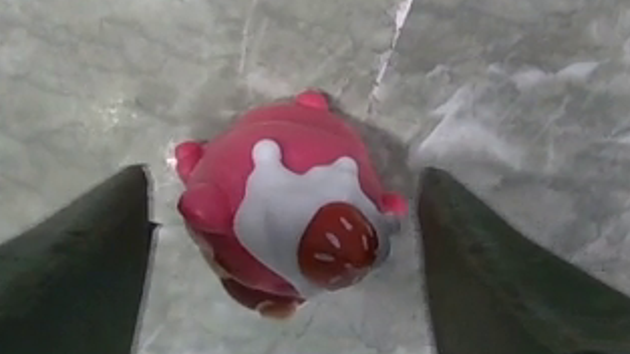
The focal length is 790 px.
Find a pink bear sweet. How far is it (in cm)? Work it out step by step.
Position in the image: (288, 214)
Opposite edges: (199, 248), (369, 161)
Apparent size = √((369 − 199)² + (248 − 161)²) = 191 px
Physical size ≈ 3.5 cm
Depth = focal length × physical size ÷ apparent size = 790 × 3.5 ÷ 191 = 14.5 cm
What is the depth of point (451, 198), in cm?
12.5
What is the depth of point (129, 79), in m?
0.183
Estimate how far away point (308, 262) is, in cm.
13.9
